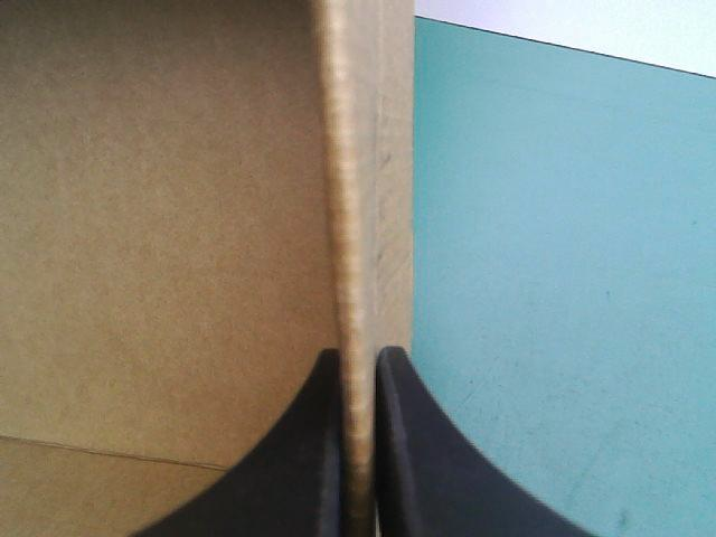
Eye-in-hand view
From the look of it, the spot at pixel 661,254 is 40.5 cm from the camera.
Seen from the camera, of the spot at pixel 267,317 and the spot at pixel 278,462 the further one is the spot at pixel 267,317.
The Euclidean distance from the spot at pixel 289,167 to the spot at pixel 101,288 measures 7.9 cm.
